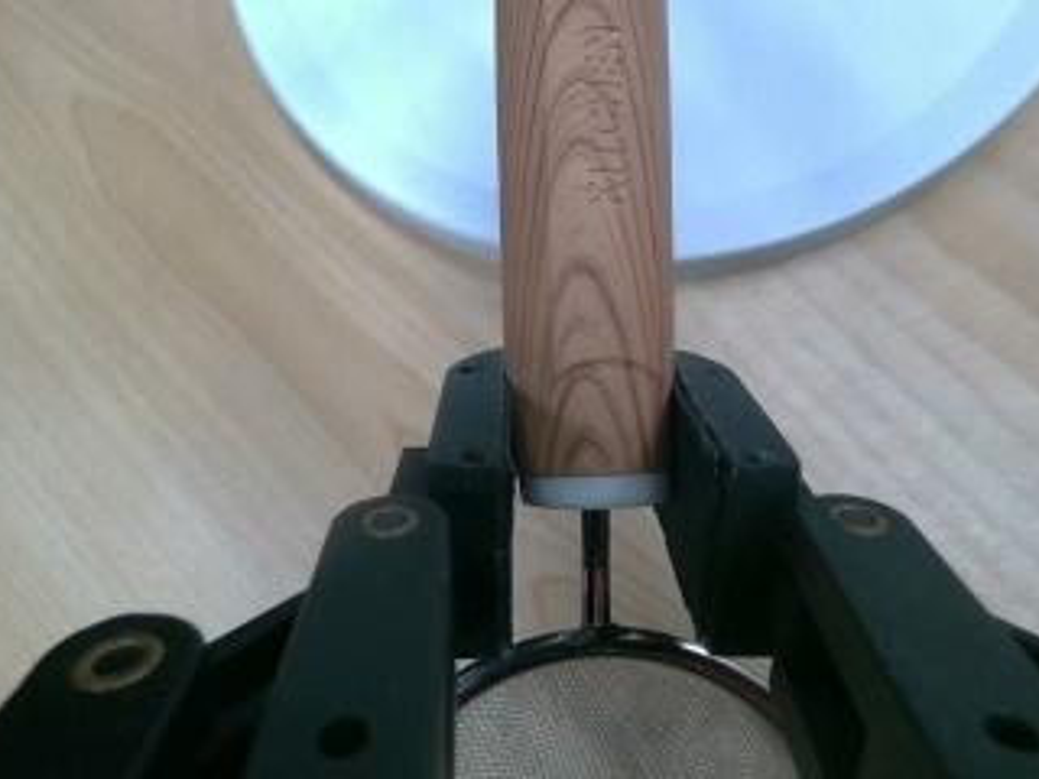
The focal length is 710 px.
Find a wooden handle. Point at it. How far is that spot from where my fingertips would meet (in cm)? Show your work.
Where the fingertips would meet: at (599, 430), depth ~ 11.2 cm
Wooden handle: at (586, 209), depth ~ 9.1 cm
Forward = object depth - fingertip depth = 9.1 - 11.2 = -2.1 cm
Right of the fingertips ~ -0.3 cm
Down from the fingertips ~ -3.0 cm
Total distance = sqrt(forward**2 + right**2 + down**2) = sqrt((-2.1)**2 + (-0.3)**2 + (-3.0)**2) = 3.7 cm
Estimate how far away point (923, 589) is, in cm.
6.1
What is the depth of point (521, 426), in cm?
9.6
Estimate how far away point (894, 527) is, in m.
0.070
